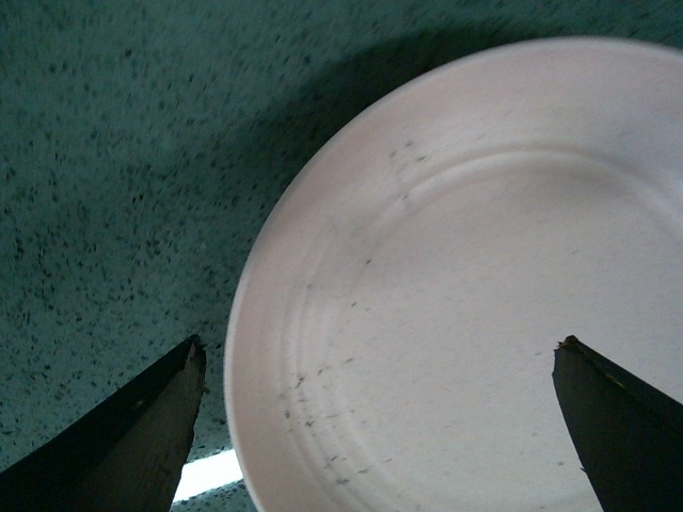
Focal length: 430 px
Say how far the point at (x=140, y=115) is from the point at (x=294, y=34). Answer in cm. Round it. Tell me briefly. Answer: Close to 7 centimetres.
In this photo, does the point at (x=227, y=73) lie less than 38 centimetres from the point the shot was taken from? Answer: Yes
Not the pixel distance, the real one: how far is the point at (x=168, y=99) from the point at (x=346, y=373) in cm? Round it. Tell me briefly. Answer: Best guess: 13 centimetres.
